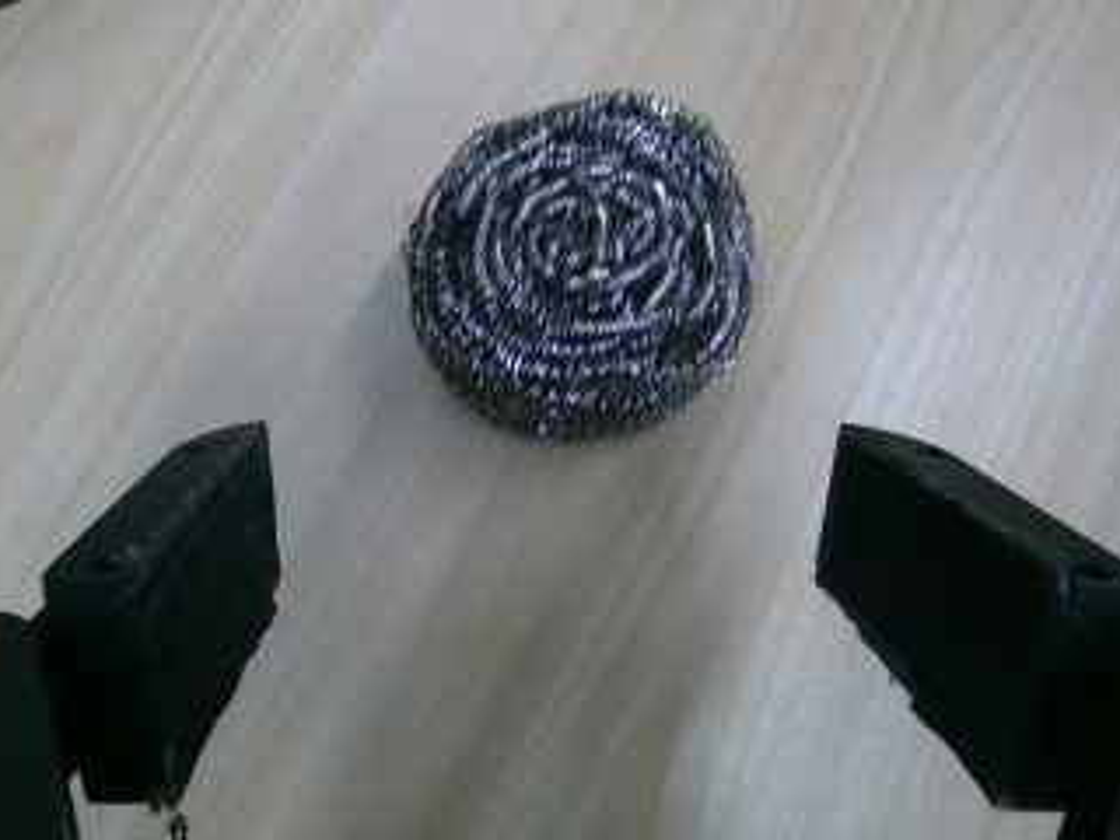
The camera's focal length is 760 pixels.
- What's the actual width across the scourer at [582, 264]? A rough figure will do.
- 6 centimeters wide.
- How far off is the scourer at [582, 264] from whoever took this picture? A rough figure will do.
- The depth is 12 centimeters.
